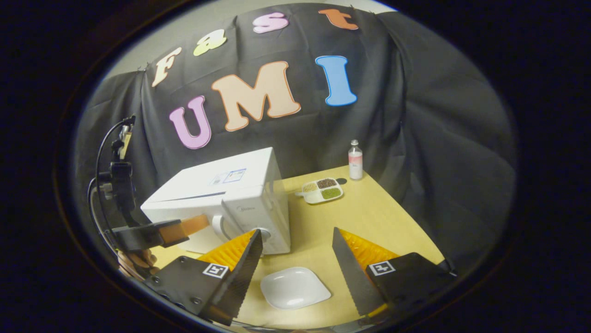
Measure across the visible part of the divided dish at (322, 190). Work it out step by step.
Real size ~ 16.5 cm
Edges: (300, 196), (340, 186)
Apparent size = sqrt((340 - 300)**2 + (196 - 186)**2) = 41 px
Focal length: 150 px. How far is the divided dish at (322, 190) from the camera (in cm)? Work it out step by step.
Distance from the camera = focal length * real size / apparent size = 150 * 16.5 / 41 = 60.4 cm
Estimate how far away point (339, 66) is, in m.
0.483
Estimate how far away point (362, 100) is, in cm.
56.7
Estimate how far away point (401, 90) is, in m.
0.506
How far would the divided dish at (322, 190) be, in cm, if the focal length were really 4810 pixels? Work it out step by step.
Distance from the camera = focal length * real size / apparent size = 4810 * 16.5 / 41 = 1935.7 cm
